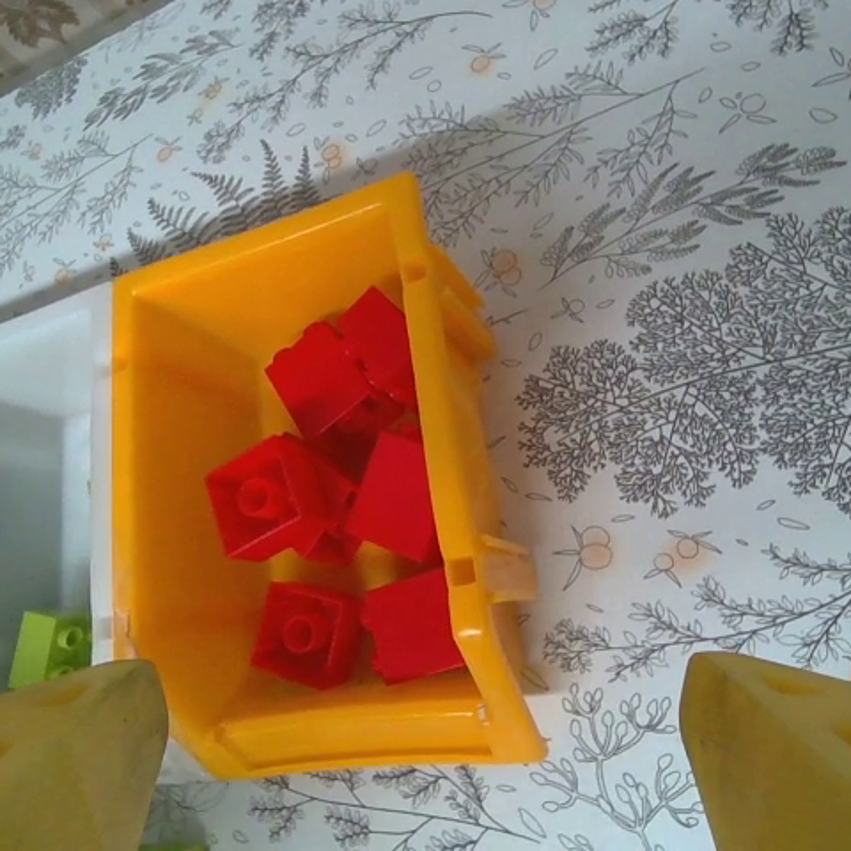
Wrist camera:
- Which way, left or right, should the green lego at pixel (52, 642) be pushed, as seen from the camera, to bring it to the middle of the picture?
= right
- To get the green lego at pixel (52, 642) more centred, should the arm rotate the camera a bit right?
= no
